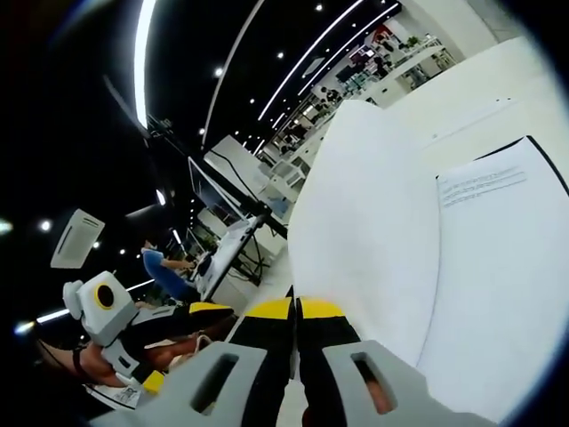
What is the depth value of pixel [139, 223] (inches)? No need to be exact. 48in
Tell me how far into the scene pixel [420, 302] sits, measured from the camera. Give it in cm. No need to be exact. 14cm
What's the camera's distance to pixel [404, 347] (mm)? 115mm
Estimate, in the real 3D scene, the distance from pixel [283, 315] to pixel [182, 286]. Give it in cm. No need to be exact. 198cm
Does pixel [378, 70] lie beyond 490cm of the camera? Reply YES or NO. NO
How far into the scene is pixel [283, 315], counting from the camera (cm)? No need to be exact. 9cm
